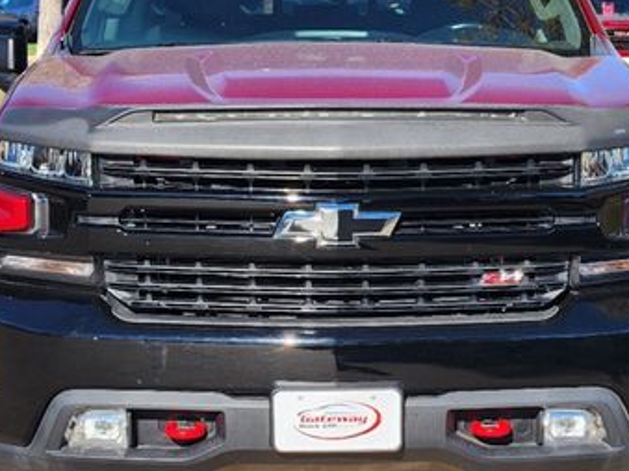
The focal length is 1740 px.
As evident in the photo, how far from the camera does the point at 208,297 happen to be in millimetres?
4468

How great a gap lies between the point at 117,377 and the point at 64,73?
1110mm

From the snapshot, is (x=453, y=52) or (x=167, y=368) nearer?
(x=167, y=368)

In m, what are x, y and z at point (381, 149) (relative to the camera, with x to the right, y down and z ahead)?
(0.17, -0.22, 4.37)

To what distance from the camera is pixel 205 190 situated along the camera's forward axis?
175 inches

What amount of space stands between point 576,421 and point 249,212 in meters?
1.01

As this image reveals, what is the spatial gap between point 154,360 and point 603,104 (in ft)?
4.51

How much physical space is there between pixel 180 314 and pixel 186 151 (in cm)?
42

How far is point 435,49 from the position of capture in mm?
5419

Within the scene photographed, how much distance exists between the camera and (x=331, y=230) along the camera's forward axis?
4403mm

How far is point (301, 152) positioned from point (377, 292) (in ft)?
1.34

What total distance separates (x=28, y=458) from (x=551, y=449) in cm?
137

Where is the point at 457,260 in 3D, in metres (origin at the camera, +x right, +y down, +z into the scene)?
(0.37, 0.06, 4.46)

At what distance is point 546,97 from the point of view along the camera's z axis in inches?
183

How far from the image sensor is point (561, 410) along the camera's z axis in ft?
14.7

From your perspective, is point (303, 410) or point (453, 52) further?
point (453, 52)

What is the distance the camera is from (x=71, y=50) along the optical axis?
18.4 ft

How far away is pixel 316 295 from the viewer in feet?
14.6

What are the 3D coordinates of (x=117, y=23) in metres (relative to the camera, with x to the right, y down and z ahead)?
(-0.65, -0.71, 5.80)

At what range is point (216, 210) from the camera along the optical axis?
174 inches
